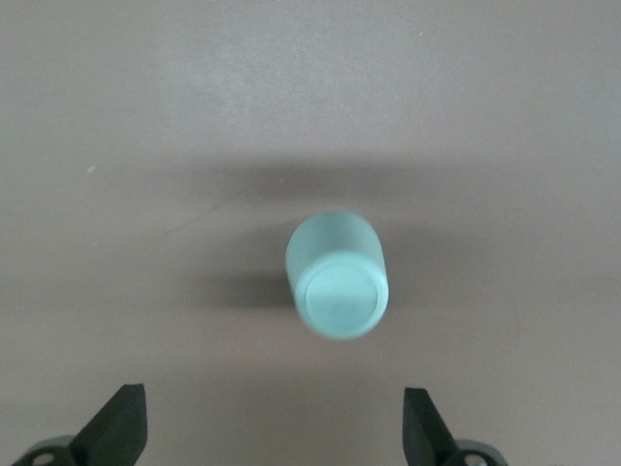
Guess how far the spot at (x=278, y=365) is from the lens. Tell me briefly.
It's about 36.2 cm away.
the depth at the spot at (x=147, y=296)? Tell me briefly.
It's about 34.5 cm away.
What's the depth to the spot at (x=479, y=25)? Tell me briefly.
30.4 cm or so.
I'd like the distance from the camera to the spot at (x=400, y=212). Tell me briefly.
It's about 33.4 cm away.
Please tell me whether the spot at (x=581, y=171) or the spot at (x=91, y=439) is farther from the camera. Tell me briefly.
I'd go with the spot at (x=581, y=171).
